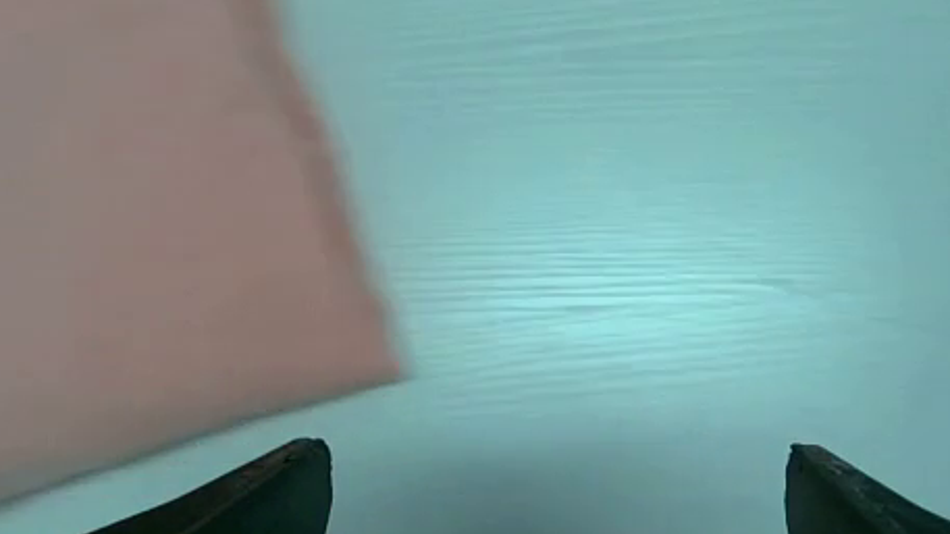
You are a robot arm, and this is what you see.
does the gripper need to shift left to line up with the fabric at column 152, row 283
Answer: yes
what is distance of the fabric to the camera
Answer: roughly 0.284 m
